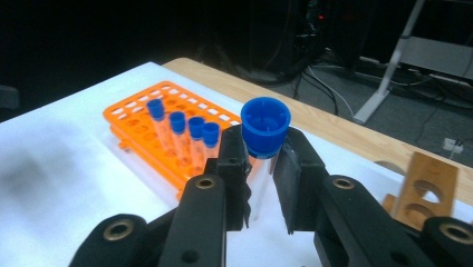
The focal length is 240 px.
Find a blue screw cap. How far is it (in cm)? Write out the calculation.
Position in the image: (264, 115)
Endpoints: (242, 127), (287, 127)
Apparent size = 287 − 242 = 45 px
Real size ≈ 1.3 cm
Depth = focal length × real size / apparent size = 240 × 1.3 / 45 = 6.9 cm
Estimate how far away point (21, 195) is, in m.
0.306
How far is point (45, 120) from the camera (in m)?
0.424
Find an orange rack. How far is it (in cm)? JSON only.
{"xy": [127, 116], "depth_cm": 35.0}
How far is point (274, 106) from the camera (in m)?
0.072
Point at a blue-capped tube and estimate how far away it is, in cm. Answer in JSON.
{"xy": [155, 106], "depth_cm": 23.7}
